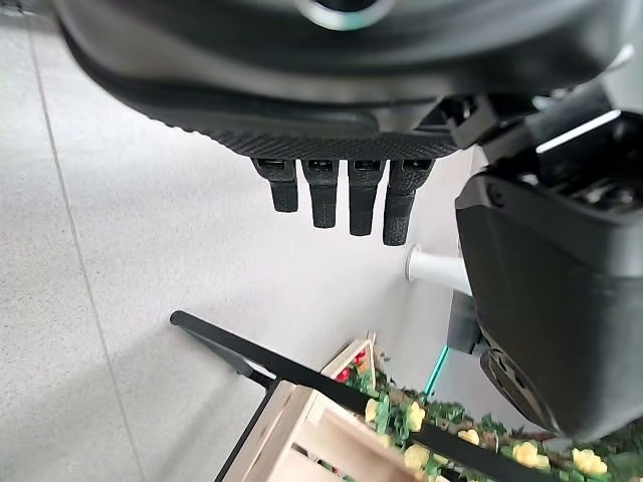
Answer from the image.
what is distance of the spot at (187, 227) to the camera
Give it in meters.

0.618

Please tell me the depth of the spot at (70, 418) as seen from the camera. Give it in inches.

19.4

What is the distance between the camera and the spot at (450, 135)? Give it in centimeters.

7.1

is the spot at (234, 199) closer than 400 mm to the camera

No.

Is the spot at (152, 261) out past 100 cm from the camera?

No.

